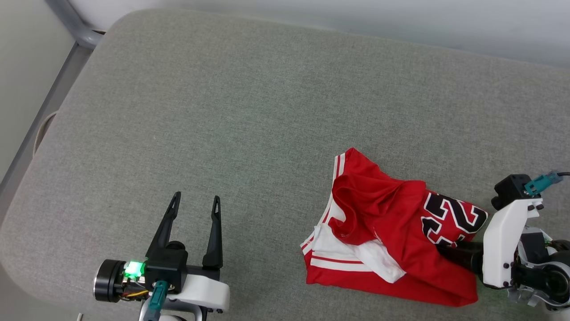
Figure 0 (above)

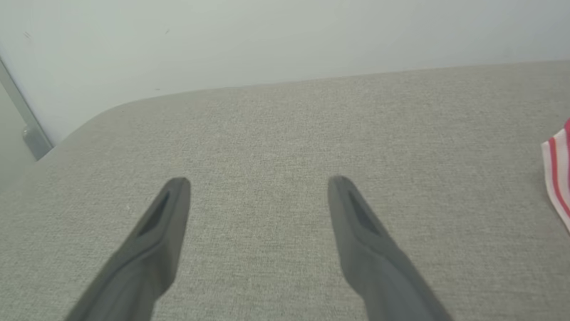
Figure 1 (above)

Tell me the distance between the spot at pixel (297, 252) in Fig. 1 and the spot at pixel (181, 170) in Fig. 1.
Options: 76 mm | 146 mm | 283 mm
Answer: 146 mm
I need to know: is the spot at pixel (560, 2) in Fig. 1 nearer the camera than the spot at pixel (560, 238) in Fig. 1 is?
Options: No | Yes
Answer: No
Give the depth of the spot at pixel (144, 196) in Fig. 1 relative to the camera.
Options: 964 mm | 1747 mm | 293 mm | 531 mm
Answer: 293 mm
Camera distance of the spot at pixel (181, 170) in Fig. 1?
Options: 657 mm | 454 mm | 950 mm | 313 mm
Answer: 313 mm
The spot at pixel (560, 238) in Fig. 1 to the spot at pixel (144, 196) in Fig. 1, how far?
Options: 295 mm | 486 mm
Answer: 295 mm
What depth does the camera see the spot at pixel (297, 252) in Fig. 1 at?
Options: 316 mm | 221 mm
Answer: 221 mm
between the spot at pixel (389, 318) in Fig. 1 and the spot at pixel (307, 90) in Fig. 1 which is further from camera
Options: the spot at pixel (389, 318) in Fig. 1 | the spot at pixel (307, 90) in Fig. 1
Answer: the spot at pixel (307, 90) in Fig. 1
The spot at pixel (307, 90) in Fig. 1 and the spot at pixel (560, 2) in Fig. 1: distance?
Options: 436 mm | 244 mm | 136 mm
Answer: 436 mm
